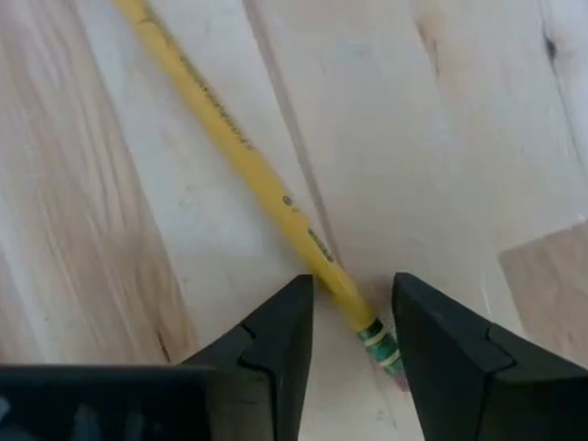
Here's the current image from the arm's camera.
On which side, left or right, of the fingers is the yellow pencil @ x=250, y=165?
left
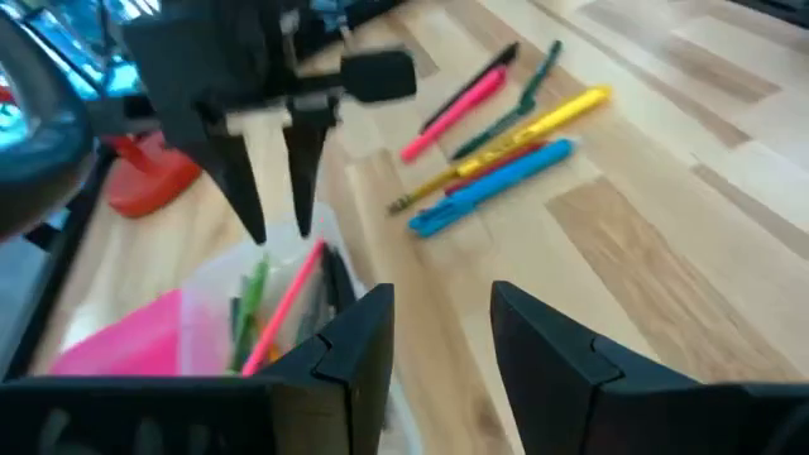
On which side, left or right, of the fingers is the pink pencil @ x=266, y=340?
left
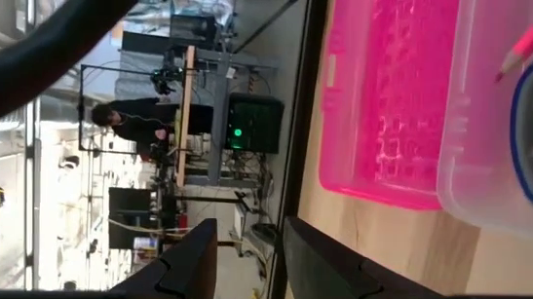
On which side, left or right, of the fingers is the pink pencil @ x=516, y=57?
right
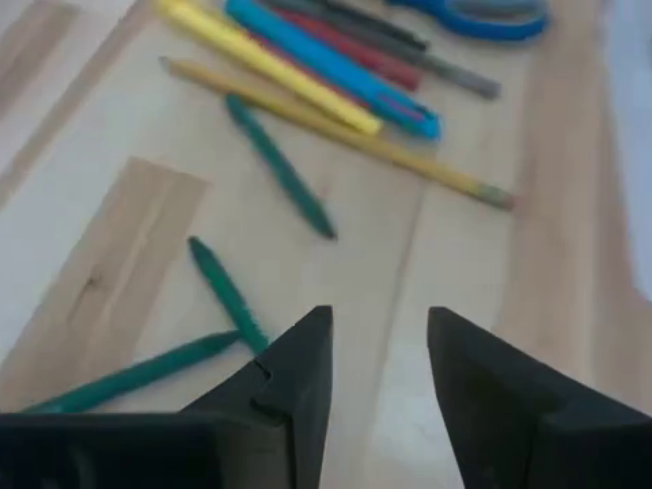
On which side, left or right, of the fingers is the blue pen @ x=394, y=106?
right
